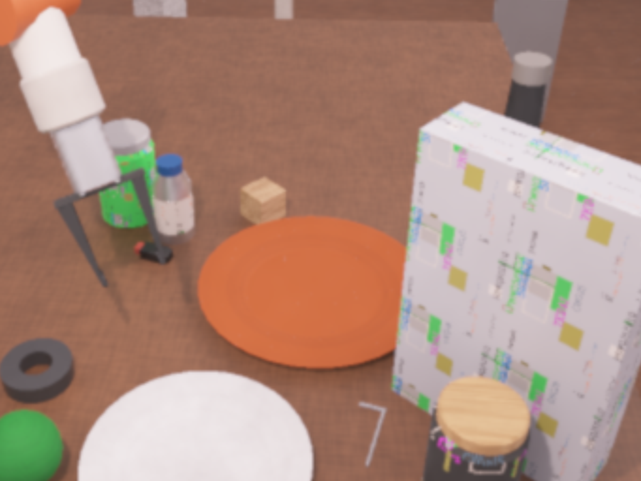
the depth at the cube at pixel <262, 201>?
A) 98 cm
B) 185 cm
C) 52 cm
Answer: A
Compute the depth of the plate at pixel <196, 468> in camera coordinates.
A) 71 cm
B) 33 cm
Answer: A
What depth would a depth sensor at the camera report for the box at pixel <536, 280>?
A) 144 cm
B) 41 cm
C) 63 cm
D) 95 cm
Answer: C
